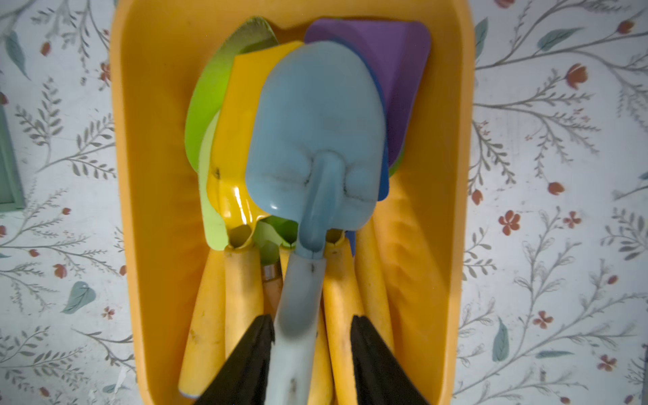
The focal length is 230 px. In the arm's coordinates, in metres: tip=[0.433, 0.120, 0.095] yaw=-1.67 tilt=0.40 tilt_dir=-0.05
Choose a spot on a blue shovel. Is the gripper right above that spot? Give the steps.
Blue shovel: pixel (317, 126)
Going straight down, the gripper lands at: (315, 328)
Gap right in the picture ≈ -0.001 m
Gap up in the picture ≈ 0.081 m
Picture right, in the arm's axes = (cos(yaw), sin(yaw)) = (cos(-1.67), sin(-1.67)) = (-0.099, -0.995)
Picture up, in the arm's axes = (-sin(yaw), cos(yaw)) = (0.995, -0.099)
Move = gap right × picture right + gap up × picture up = -0.001 × (-0.099, -0.995) + 0.081 × (0.995, -0.099) = (0.081, -0.007) m
Goal = tip + move = (0.433, 0.120) + (0.081, -0.007) = (0.514, 0.113) m
Length of the move = √(0.081² + (-0.007)²) = 0.081 m
Lined up (within 0.02 m)? 0.081 ≥ 0.02, so no
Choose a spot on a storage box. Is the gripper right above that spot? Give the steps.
Storage box: pixel (151, 146)
Going straight down, the gripper lands at: (315, 328)
Gap right in the picture ≈ -0.091 m
Gap up in the picture ≈ 0.073 m
Picture right, in the arm's axes = (cos(yaw), sin(yaw)) = (cos(-1.67), sin(-1.67)) = (-0.099, -0.995)
Picture up, in the arm's axes = (-sin(yaw), cos(yaw)) = (0.995, -0.099)
Move = gap right × picture right + gap up × picture up = -0.091 × (-0.099, -0.995) + 0.073 × (0.995, -0.099) = (0.082, 0.083) m
Goal = tip + move = (0.433, 0.120) + (0.082, 0.083) = (0.515, 0.203) m
Length of the move = √(0.082² + 0.083²) = 0.117 m
Lined up (within 0.02 m)? 0.117 ≥ 0.02, so no
